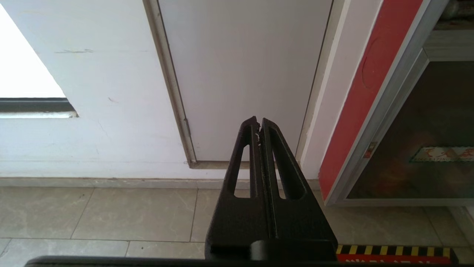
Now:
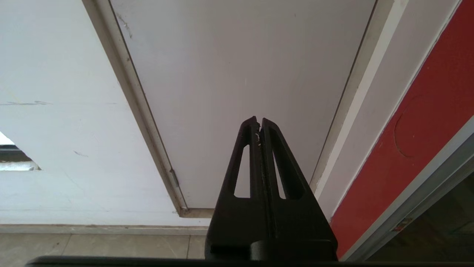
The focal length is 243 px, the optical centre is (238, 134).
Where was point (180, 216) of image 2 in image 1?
[190, 167]
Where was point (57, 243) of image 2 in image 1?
[83, 194]
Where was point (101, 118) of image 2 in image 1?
[133, 65]
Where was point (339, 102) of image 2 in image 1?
[320, 52]
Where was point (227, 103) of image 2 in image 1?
[232, 53]
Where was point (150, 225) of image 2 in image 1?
[163, 178]
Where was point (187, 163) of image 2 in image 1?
[199, 112]
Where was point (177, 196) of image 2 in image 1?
[188, 148]
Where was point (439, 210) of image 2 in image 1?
[396, 134]
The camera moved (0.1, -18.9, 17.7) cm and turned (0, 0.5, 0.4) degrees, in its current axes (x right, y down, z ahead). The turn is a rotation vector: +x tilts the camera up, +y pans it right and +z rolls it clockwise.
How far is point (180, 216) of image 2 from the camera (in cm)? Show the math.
Same point in image 1: (190, 167)
Lens distortion: small
With the camera's turn undone = (190, 167) rotated by (0, -0.5, -0.4) degrees = (188, 167)
Parallax in y = 167 - 216 = -49 px
Pixels from centre = 167 - 134 = 33 px
Depth = (focal length * move down - pixels from centre * move ahead) / parallax = (243 * (-18.9) - 33 * 17.7) / (-49) = (-4592.7 - 584.1) / (-49) = -5176.8 / (-49) = 105.6 cm
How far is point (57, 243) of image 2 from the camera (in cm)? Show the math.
Same point in image 1: (83, 194)
Lens distortion: small
With the camera's turn undone = (83, 194) rotated by (0, -0.5, -0.4) degrees = (80, 195)
Parallax in y = 195 - 243 = -48 px
Pixels from centre = 195 - 134 = 61 px
Depth = (focal length * move down - pixels from centre * move ahead) / parallax = (243 * (-18.9) - 61 * 17.7) / (-48) = (-4592.7 - 1079.7) / (-48) = -5672.4 / (-48) = 118.2 cm
